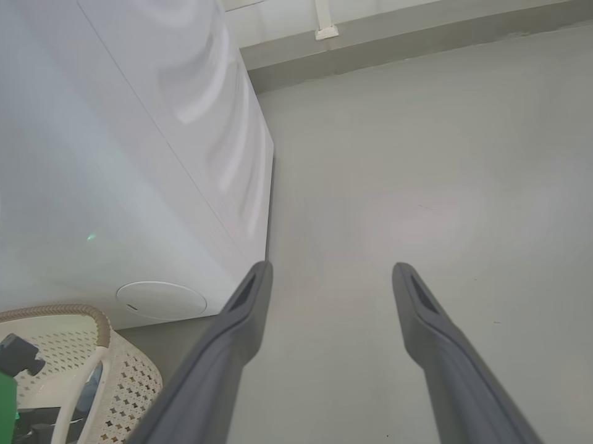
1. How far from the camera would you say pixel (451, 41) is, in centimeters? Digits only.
88.1
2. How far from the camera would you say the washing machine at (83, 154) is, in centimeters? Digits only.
25.0
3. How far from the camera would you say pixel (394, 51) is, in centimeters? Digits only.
91.4
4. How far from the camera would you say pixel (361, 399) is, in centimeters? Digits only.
34.6
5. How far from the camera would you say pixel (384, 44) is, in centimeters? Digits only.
90.7
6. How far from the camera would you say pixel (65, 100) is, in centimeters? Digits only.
22.0
